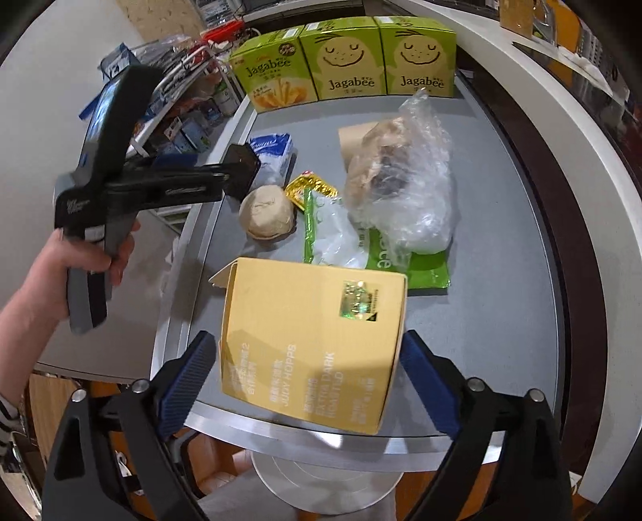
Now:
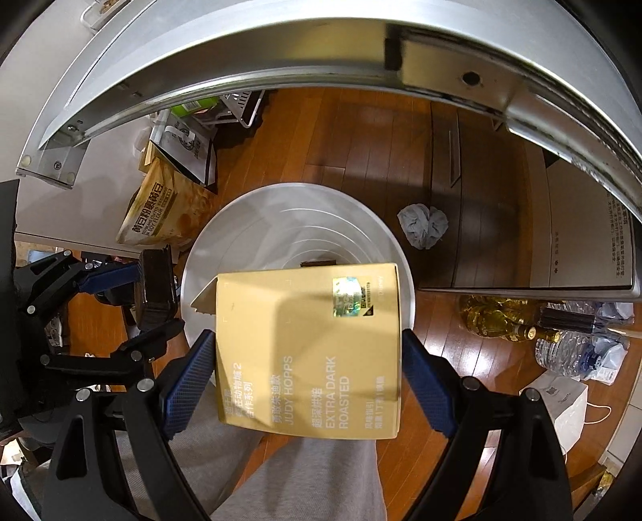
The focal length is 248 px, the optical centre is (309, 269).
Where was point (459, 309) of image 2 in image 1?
hidden
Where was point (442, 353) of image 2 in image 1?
hidden
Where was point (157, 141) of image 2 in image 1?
hidden
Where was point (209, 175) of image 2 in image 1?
hidden
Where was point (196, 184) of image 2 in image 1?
hidden
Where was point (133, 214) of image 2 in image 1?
hidden
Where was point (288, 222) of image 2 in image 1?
hidden
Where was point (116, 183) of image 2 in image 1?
[150, 326]
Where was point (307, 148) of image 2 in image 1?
hidden
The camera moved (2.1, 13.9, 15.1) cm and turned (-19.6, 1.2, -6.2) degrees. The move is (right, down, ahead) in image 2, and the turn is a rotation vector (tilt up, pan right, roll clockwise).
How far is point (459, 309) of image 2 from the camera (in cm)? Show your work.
In image 1: hidden, so can't triangulate
Depth ~ 66.9 cm
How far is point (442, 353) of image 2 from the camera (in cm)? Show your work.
In image 1: hidden, so can't triangulate
Depth ~ 67.0 cm
